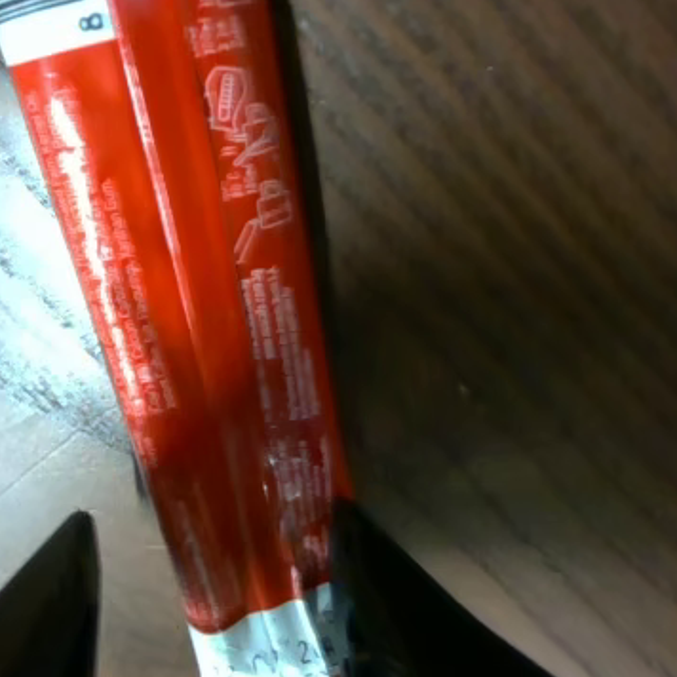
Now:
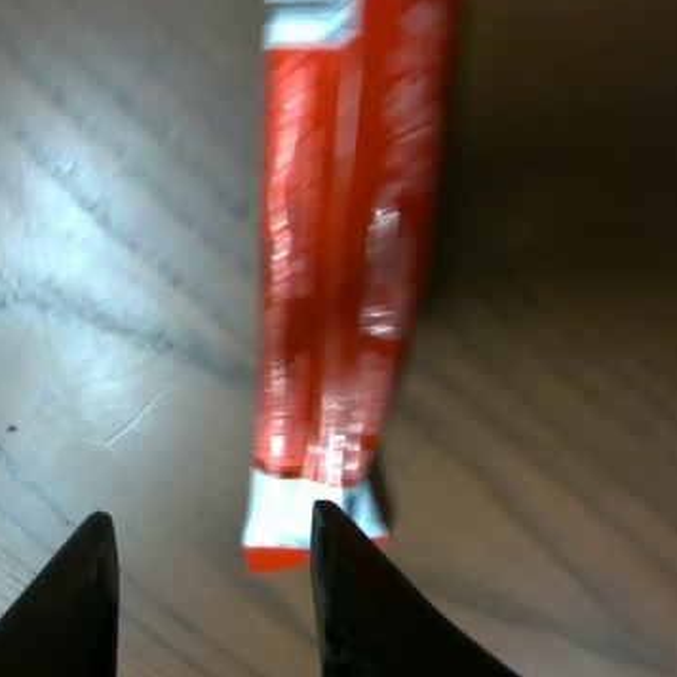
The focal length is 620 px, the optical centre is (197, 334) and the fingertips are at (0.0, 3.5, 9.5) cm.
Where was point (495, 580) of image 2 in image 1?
out of view
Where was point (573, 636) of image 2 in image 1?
out of view
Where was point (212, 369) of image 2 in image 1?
[107, 439]
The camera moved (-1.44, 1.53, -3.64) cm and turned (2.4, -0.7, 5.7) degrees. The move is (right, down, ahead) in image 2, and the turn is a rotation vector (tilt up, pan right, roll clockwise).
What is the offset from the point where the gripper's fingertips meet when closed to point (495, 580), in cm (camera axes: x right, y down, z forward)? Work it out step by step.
Same point in image 1: out of view, so can't triangulate
Estimated depth: about 14.7 cm
Right of the camera = (x - centre x) * depth / focal length = (495 - 197) * 14.7 / 620 = 7.1 cm
Down from the camera = (y - centre y) * depth / focal length = (580 - 334) * 14.7 / 620 = 5.8 cm
From the fingertips = (right, down, depth) - fingertips = (7.1, 5.8, 14.7) - (0.0, 3.5, 9.5) = (7.1, 2.3, 5.2) cm
Between the fingers? no
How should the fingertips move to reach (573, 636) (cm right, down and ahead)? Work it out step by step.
Same point in image 1: out of view, so can't triangulate
Estimated depth: about 14.9 cm
Right of the camera: about 9.2 cm
Down from the camera: about 7.4 cm
From the fingertips = (right, down, depth) - fingertips = (9.2, 7.4, 14.9) - (0.0, 3.5, 9.5) = (9.2, 3.9, 5.4) cm
Between the fingers? no
